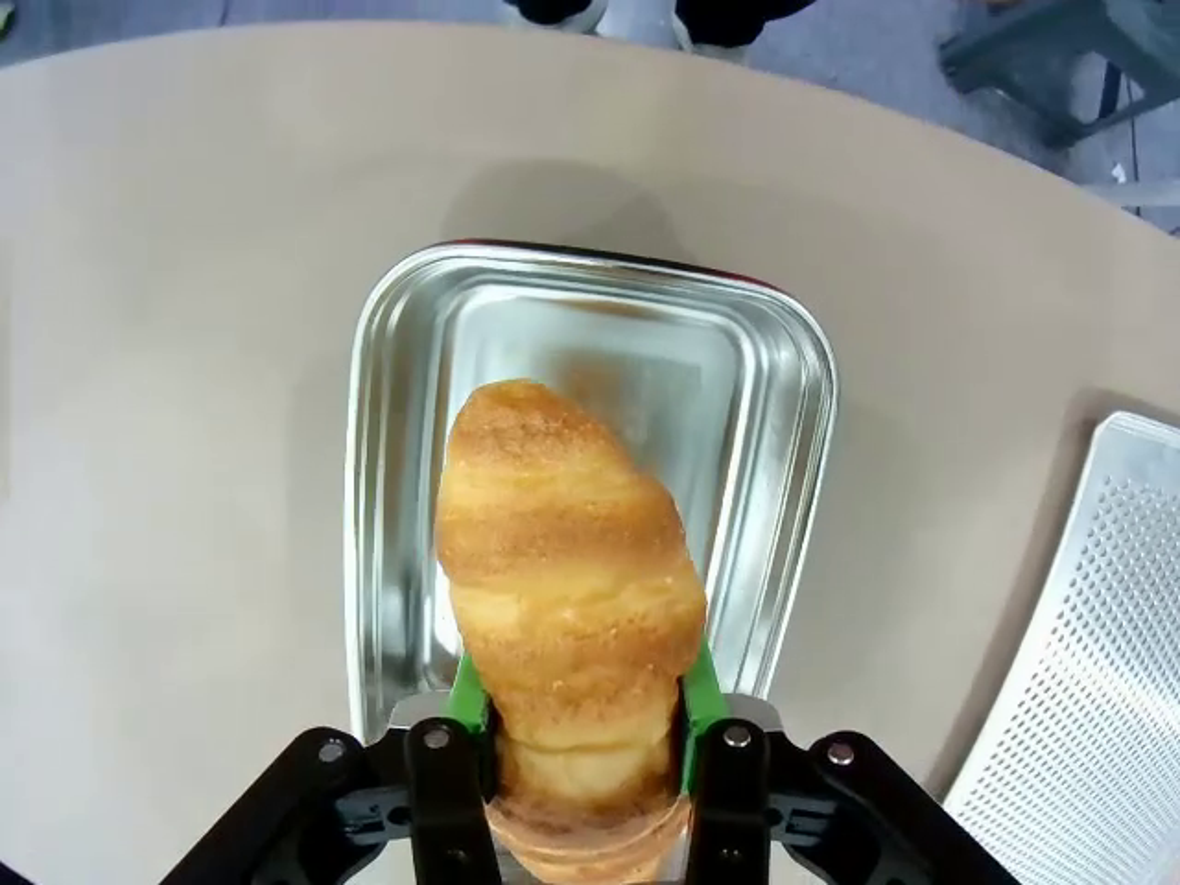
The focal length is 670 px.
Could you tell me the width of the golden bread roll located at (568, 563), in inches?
1.7 in
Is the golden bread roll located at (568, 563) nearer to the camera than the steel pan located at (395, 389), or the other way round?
the golden bread roll
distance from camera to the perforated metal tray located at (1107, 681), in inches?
10.1 in
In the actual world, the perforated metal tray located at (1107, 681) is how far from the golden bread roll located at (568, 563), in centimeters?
32.2 cm
